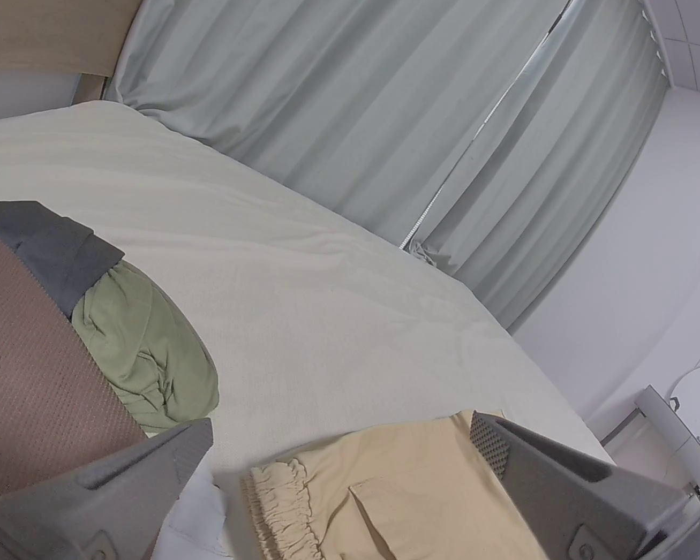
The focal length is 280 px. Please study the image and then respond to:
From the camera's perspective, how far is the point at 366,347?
402mm

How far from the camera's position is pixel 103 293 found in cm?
16.1

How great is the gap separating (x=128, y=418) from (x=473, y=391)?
536 millimetres

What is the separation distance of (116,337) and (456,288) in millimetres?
1390

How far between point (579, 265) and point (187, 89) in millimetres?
2505

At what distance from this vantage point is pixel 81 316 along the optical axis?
0.14m

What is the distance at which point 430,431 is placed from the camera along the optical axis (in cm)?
28.1

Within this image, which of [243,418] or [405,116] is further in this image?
[405,116]

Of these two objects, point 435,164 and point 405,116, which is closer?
point 405,116

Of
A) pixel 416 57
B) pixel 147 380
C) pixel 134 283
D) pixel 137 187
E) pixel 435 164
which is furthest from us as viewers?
pixel 435 164

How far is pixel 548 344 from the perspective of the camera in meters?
1.76

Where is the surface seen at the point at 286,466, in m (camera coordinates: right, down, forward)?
(-0.037, 0.112, 0.144)

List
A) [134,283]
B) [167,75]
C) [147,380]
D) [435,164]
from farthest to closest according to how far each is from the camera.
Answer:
[435,164] > [167,75] > [134,283] > [147,380]

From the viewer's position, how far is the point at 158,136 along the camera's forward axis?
645 mm

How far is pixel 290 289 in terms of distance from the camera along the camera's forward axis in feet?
1.36

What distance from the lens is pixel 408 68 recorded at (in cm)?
92.3

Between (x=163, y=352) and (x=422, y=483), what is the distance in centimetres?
24.9

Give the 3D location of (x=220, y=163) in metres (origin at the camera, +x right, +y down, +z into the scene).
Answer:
(-0.405, -0.369, 0.782)

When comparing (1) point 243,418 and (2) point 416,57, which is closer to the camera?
(1) point 243,418

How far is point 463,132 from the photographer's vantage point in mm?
1126

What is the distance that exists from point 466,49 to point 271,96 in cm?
83.9

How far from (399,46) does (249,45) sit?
0.56 m

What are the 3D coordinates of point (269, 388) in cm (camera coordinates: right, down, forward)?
(-7.5, 10.2, 24.3)
